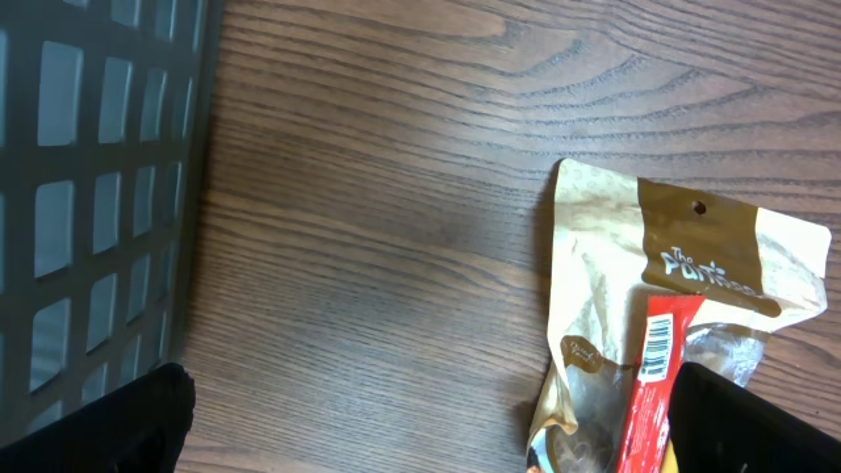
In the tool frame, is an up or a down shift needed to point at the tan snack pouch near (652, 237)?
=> Down
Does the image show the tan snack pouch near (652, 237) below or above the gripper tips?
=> Above
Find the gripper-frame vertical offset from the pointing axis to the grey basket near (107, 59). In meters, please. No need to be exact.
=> 0.06 meters up
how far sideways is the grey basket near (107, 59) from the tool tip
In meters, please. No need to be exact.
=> 0.09 meters left
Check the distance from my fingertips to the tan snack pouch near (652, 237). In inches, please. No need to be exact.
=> About 7 inches
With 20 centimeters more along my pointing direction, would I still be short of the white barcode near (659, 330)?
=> No
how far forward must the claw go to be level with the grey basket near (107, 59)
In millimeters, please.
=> About 68 millimeters
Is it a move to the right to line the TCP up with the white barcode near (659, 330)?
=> Yes
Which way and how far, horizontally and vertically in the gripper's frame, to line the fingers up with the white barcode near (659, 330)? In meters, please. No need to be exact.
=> 0.11 meters right; 0.05 meters down
